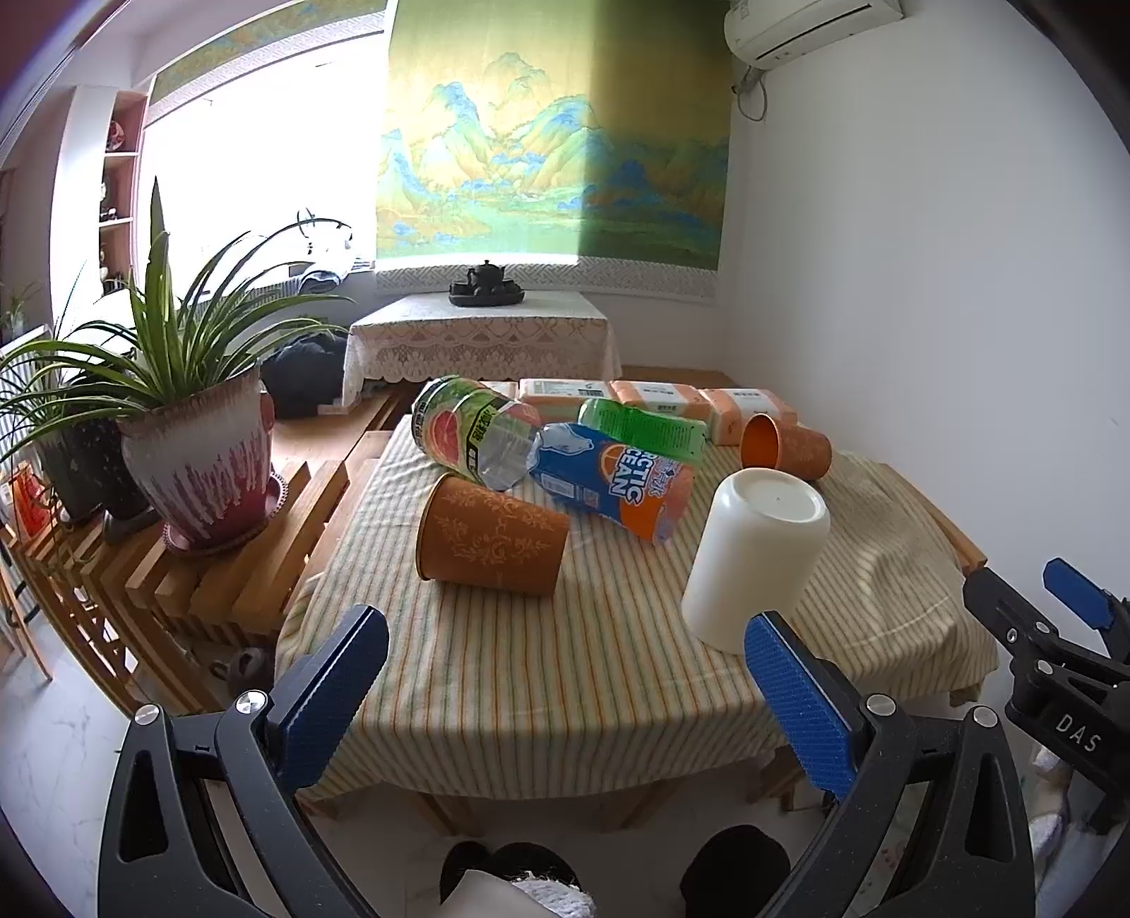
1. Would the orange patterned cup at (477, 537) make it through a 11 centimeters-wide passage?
Yes
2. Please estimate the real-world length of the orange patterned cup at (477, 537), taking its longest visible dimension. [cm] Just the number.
8.6
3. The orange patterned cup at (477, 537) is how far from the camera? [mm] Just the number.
250
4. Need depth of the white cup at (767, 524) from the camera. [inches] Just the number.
8.1
